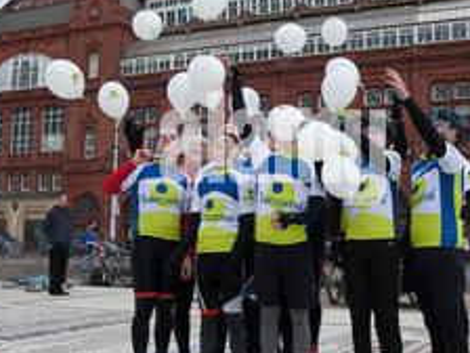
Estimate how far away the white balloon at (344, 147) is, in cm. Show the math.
Edge pixels: (325, 153), (360, 153)
True span ≈ 24.3 cm
Apparent span = 360 - 325 = 35 px
Focal length ≈ 590 px
Distance from the camera = focal length * true span / apparent span = 590 * 24.3 / 35 = 409.6 cm
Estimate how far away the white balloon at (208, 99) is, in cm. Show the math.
Edge pixels: (194, 99), (224, 98)
True span ≈ 30.0 cm
Apparent span = sqrt((224 - 194)^2 + (99 - 98)^2) = 30 px
Distance from the camera = focal length * true span / apparent span = 590 * 30.0 / 30 = 590.0 cm
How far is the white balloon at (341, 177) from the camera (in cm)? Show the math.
Edge pixels: (341, 155), (341, 199)
True span ≈ 29.5 cm
Apparent span = 199 - 155 = 44 px
Distance from the camera = focal length * true span / apparent span = 590 * 29.5 / 44 = 395.6 cm
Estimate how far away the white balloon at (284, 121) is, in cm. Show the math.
Edge pixels: (267, 120), (305, 120)
True span ≈ 27.4 cm
Apparent span = 305 - 267 = 38 px
Distance from the camera = focal length * true span / apparent span = 590 * 27.4 / 38 = 425.4 cm
